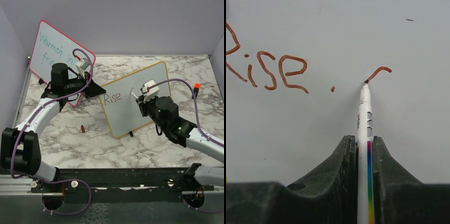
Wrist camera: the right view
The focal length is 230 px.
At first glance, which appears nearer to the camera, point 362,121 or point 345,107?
point 362,121

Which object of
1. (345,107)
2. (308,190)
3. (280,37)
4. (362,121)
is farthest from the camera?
(345,107)

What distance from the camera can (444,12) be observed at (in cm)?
16.3

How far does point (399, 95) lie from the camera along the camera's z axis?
0.648ft

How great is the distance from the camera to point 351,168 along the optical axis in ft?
0.306

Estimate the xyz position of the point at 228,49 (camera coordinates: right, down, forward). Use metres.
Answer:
(-0.086, -0.050, 0.201)

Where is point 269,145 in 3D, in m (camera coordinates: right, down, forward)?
(-0.066, 0.033, 0.242)

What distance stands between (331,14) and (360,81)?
0.186 ft

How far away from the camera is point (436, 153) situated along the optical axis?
8.67 inches

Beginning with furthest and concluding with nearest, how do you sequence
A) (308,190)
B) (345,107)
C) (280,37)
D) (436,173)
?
(436,173), (345,107), (280,37), (308,190)

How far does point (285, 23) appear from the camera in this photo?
185mm

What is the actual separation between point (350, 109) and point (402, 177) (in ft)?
0.431

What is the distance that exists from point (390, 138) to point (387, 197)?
0.184m

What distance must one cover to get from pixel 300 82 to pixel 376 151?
11.4cm

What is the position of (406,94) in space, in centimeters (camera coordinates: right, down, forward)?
(5.9, -1.5, 19.6)

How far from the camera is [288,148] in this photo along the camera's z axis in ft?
0.788

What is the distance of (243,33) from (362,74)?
0.318 ft

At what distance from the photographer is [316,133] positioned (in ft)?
0.746

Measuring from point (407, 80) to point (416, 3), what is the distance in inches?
2.33

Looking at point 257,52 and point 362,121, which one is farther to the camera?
point 257,52

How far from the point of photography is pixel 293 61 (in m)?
0.198

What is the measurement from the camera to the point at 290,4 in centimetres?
17.7

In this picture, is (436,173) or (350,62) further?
(436,173)
